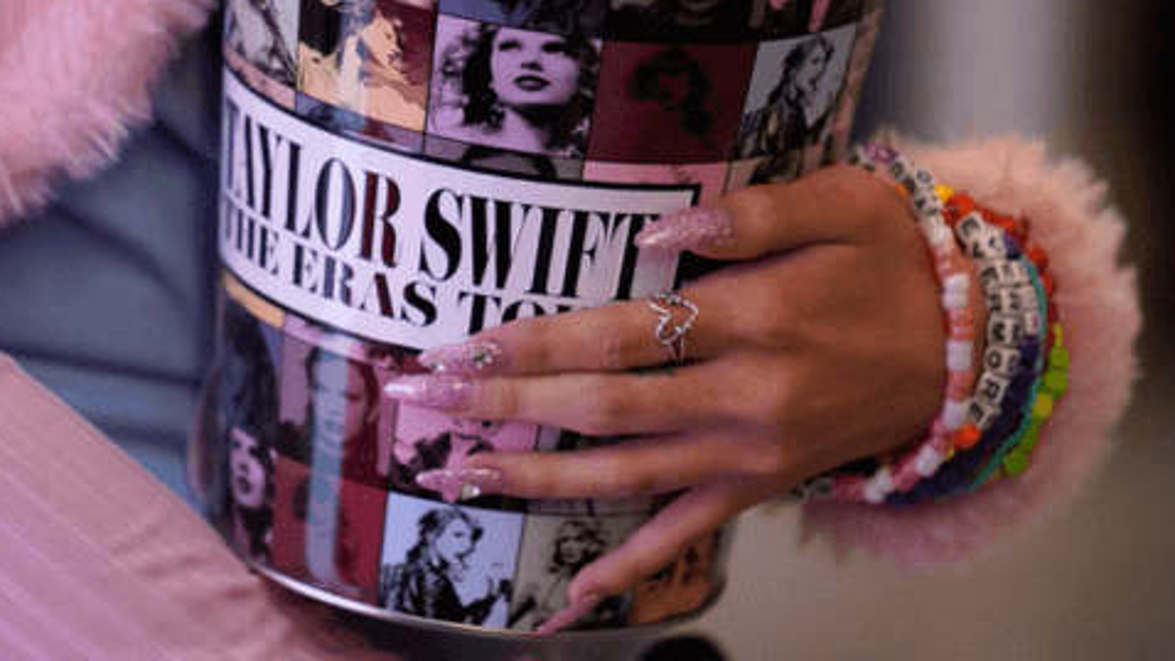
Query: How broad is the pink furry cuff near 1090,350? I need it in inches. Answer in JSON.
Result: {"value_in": 4.4}
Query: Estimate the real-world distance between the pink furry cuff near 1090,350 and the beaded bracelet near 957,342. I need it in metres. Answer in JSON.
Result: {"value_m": 0.069}
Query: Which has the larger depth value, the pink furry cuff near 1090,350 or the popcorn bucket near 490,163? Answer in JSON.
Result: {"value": "pink furry cuff"}
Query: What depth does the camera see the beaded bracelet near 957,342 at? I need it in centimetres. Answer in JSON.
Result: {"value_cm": 39.9}
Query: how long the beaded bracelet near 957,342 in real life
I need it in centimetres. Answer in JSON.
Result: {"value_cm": 7.8}
